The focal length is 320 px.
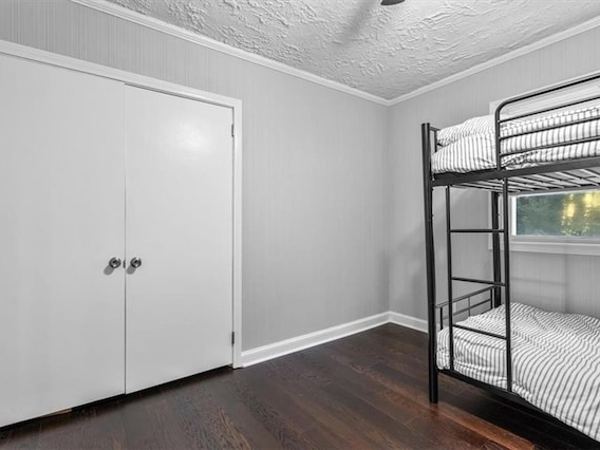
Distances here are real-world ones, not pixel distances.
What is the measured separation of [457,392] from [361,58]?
256 centimetres

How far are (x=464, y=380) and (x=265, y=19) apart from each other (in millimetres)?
2552

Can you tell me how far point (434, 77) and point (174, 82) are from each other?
231 centimetres

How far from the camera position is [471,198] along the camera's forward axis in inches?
114

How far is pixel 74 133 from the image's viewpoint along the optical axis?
1816mm

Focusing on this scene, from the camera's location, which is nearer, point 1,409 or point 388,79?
point 1,409

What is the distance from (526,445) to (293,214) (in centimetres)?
205

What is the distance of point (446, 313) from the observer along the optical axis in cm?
312

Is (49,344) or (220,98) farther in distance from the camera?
(220,98)

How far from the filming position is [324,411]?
1.90m

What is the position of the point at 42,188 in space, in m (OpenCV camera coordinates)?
(-1.45, -0.20, 1.73)

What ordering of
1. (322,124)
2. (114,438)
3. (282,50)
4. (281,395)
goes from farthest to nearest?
1. (322,124)
2. (282,50)
3. (281,395)
4. (114,438)

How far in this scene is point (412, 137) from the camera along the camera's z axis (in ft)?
11.1

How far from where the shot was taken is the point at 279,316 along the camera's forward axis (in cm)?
274

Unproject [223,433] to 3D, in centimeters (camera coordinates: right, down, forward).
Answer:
(-41, 112, 169)

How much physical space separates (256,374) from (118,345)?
97 cm

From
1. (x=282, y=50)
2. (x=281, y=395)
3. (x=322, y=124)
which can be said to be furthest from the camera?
(x=322, y=124)

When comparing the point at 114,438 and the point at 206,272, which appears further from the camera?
the point at 206,272

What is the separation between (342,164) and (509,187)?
1.40 m

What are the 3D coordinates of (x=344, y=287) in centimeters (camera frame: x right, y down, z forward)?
(44, 63, 322)

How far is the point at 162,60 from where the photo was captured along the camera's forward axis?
214 centimetres

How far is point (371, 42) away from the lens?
2.42 metres

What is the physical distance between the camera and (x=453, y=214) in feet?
9.97
